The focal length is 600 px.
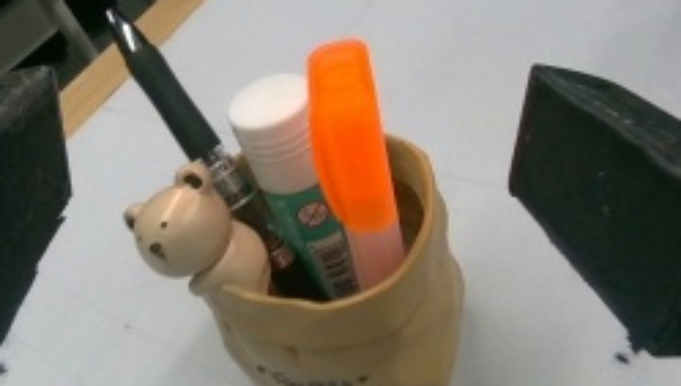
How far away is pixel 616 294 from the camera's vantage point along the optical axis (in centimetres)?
8.9

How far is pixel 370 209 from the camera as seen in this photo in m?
0.139

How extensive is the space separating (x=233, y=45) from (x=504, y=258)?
245 mm

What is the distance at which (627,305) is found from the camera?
8.8cm

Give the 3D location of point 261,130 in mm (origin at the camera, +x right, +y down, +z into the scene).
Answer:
(-22, -17, 158)

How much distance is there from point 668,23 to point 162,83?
246 mm

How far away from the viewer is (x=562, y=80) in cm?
9.9

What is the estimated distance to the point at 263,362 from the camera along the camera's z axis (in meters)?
0.186

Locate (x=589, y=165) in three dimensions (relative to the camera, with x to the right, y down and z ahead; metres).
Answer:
(0.036, -0.004, 0.091)

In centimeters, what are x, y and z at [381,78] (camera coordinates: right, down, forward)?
(2.2, -6.4, 33.1)

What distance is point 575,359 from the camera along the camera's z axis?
207 millimetres

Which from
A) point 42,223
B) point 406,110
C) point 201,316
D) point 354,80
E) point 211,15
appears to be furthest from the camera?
point 211,15

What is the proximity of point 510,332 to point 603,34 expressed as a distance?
6.62 inches

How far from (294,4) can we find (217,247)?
0.295 meters

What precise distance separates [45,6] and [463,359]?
5.680 ft

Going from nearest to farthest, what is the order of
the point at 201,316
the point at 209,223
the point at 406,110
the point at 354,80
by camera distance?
the point at 354,80, the point at 209,223, the point at 201,316, the point at 406,110

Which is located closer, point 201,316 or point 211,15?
point 201,316

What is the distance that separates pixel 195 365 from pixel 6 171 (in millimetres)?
181

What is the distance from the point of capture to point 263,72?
366 millimetres

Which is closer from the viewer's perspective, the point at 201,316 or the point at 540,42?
the point at 201,316

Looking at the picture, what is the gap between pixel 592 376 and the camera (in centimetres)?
20.3

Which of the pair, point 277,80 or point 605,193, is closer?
point 605,193

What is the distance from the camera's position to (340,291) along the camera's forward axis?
204mm
